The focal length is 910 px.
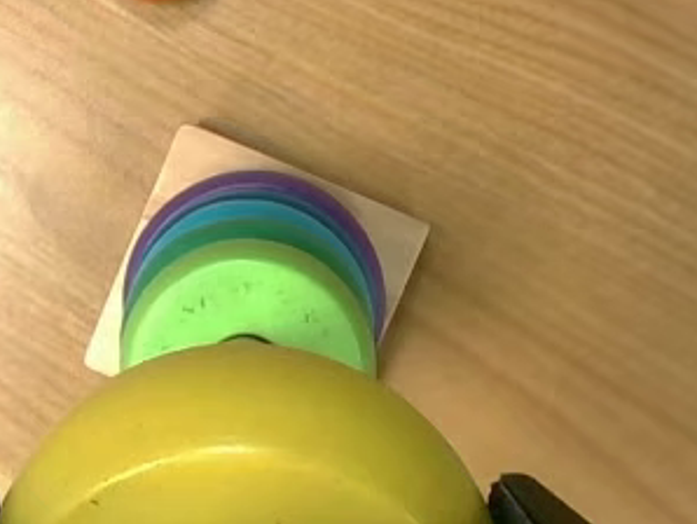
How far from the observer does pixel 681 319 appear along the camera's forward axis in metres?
0.315

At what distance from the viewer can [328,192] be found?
0.285 metres

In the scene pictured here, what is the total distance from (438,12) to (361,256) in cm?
9.3

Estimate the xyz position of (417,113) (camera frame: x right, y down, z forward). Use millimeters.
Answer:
(22, -49, 300)

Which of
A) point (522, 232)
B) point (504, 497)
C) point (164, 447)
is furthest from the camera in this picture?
point (522, 232)

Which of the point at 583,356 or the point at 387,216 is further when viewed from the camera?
the point at 583,356

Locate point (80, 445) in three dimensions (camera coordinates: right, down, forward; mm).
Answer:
(-23, 16, 76)

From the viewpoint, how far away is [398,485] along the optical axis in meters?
0.077

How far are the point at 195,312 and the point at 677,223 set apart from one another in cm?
18.9

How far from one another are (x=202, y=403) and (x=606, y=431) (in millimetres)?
264

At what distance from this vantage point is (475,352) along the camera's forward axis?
312mm

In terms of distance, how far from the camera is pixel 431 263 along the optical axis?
0.307 m

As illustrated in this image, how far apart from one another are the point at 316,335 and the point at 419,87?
138 millimetres

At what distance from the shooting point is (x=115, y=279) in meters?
0.282

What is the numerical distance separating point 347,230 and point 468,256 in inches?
2.54

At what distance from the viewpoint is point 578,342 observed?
12.35 inches

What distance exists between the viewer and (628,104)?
305mm

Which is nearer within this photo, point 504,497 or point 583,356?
point 504,497

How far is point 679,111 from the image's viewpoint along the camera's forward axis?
30.6 cm

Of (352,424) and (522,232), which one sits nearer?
(352,424)

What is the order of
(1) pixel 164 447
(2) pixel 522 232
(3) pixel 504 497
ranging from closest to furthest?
(1) pixel 164 447 < (3) pixel 504 497 < (2) pixel 522 232

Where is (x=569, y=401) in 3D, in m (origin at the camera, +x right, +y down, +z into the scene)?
(0.072, 0.046, 0.316)
